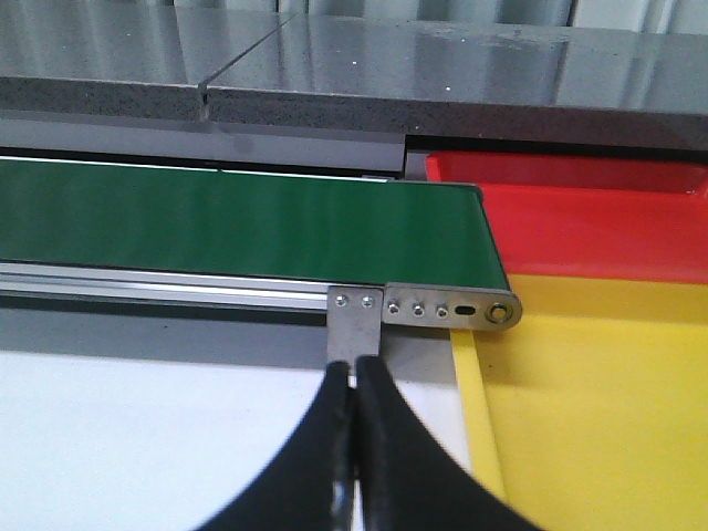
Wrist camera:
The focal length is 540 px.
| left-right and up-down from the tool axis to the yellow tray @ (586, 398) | 5.6 inches to the right / 5.2 inches down |
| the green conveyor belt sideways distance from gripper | 7.9 inches to the left |
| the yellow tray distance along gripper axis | 7.4 inches |
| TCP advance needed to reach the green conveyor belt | 10.5 inches |
